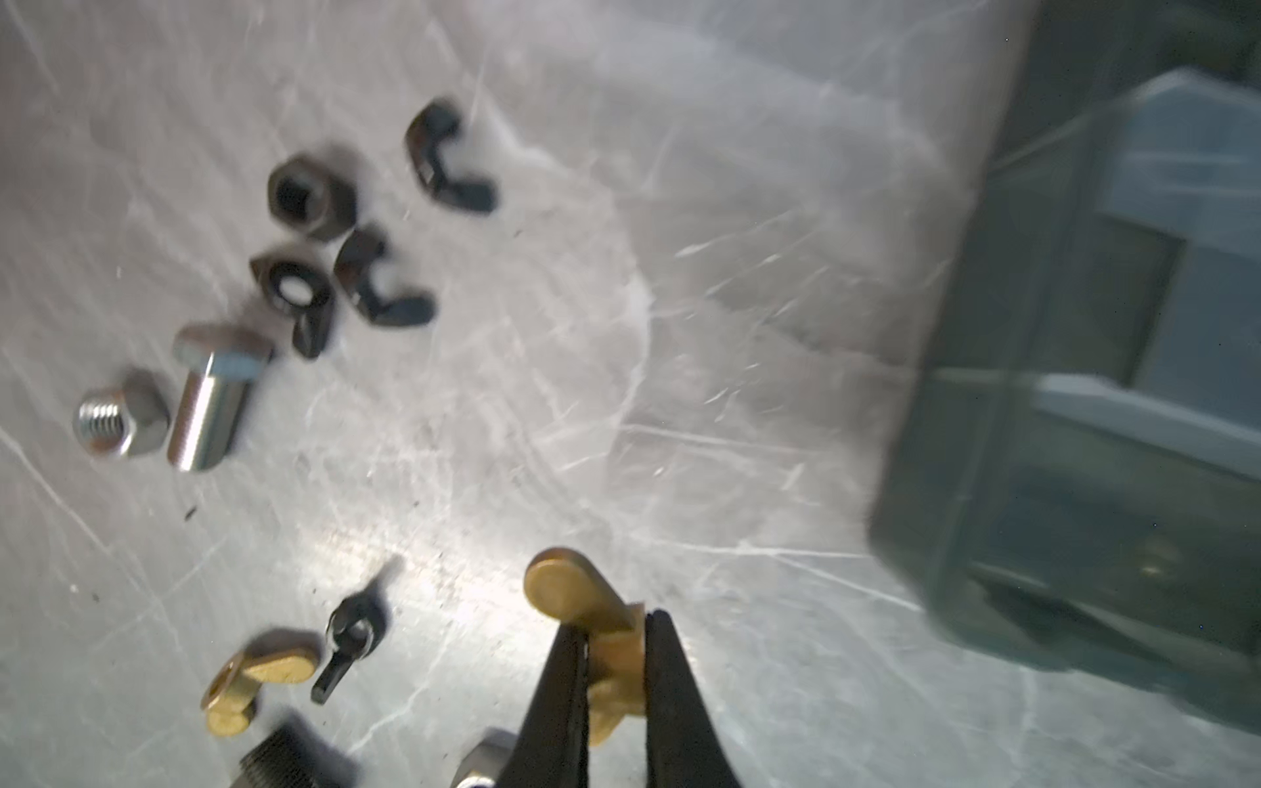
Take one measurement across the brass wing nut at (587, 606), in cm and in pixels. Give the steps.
Real size ≈ 3.5 cm
Edges: (561, 548), (635, 715)
Size in the image = √((635 − 561)² + (715 − 548)²) = 183 px
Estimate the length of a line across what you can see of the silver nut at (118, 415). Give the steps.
Real size ≈ 2.4 cm
Edges: (110, 389), (131, 455)
Size in the image = √((131 − 110)² + (455 − 389)²) = 69 px
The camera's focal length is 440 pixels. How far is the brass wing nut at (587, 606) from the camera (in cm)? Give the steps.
Distance from the camera = focal length × real size / size in the image = 440 × 3.5 / 183 = 8.4 cm
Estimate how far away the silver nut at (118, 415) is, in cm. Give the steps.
Distance from the camera = focal length × real size / size in the image = 440 × 2.4 / 69 = 15.3 cm
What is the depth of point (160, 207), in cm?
16.6
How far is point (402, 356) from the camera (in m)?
0.17
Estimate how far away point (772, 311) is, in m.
0.16
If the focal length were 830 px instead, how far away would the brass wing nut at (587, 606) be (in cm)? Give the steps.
Distance from the camera = focal length × real size / size in the image = 830 × 3.5 / 183 = 15.9 cm
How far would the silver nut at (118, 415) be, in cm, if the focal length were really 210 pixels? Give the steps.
Distance from the camera = focal length × real size / size in the image = 210 × 2.4 / 69 = 7.3 cm
